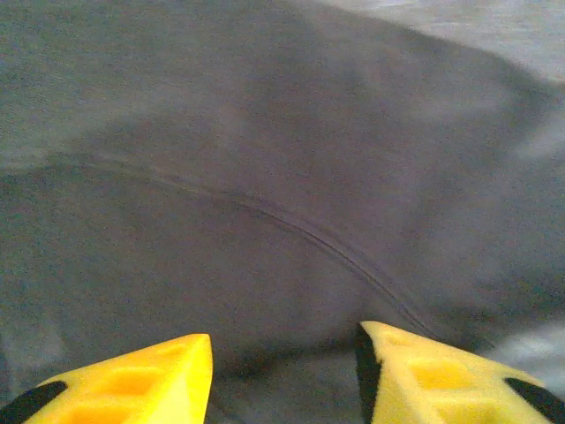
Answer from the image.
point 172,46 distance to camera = 159 millimetres
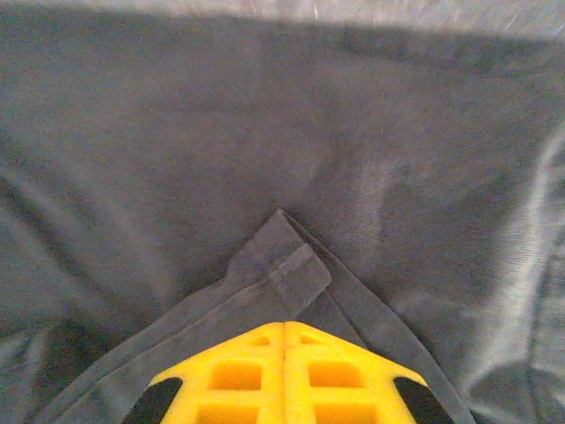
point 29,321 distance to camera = 184 millimetres
